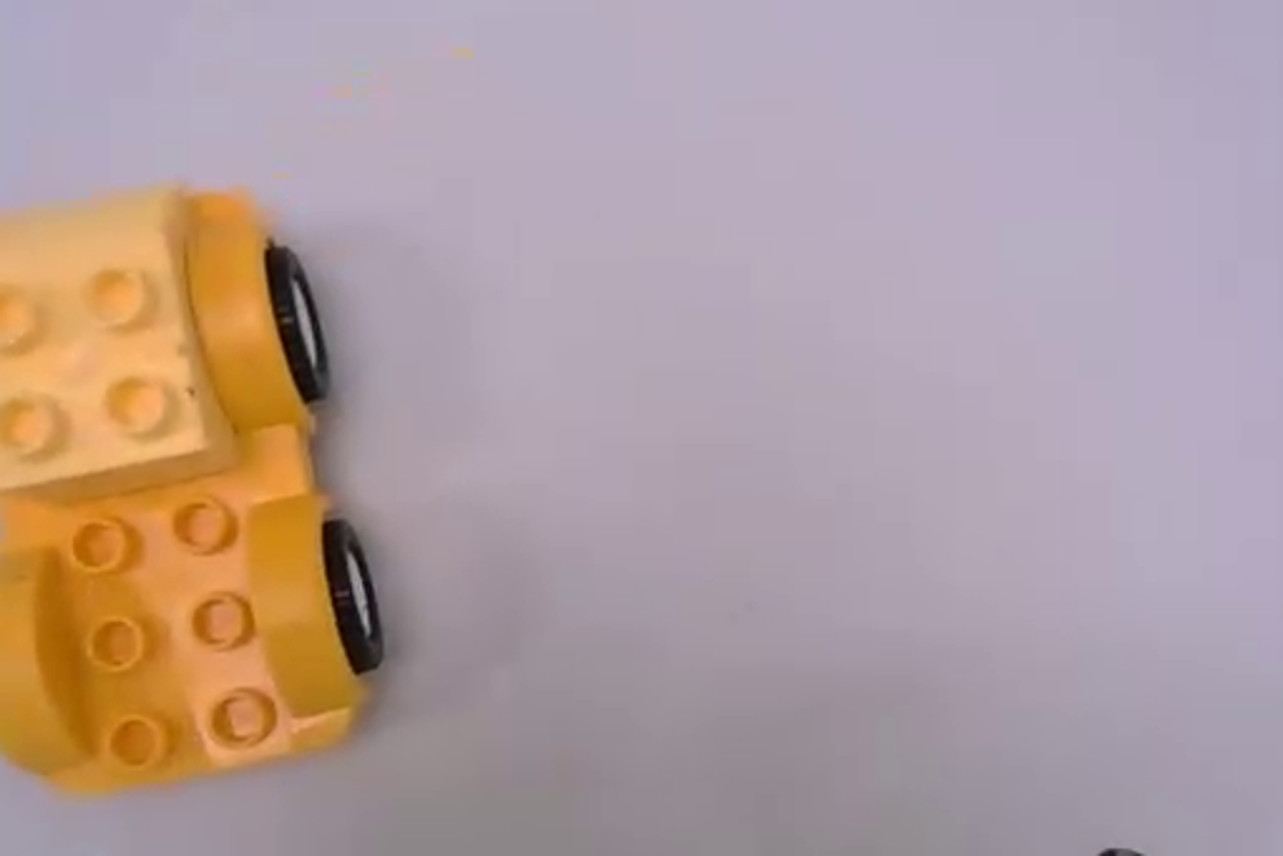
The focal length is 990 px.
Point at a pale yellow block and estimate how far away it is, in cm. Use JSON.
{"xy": [86, 371], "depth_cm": 14.2}
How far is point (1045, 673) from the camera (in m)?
0.191
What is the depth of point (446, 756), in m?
0.181
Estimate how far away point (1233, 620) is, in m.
0.194
